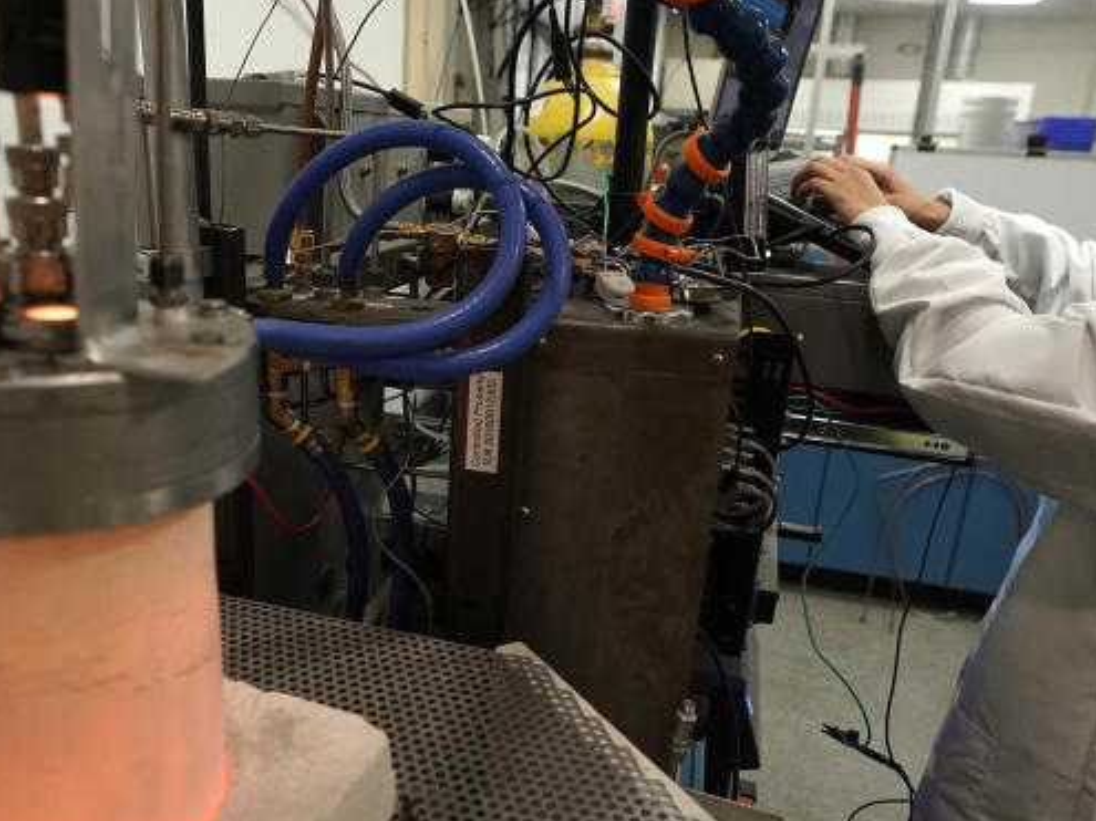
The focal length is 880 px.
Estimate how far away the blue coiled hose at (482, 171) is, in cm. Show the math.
Edges: (264, 250), (570, 250)
True span ~ 22.7 cm
Span in the image = 570 - 264 = 306 px
Distance from the camera = focal length * true span / span in the image = 880 * 22.7 / 306 = 65.3 cm
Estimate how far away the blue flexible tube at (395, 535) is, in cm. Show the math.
Edges: (390, 448), (404, 629)
True span ~ 19.2 cm
Span in the image = sqrt((404 - 390)**2 + (629 - 448)**2) = 182 px
Distance from the camera = focal length * true span / span in the image = 880 * 19.2 / 182 = 92.8 cm
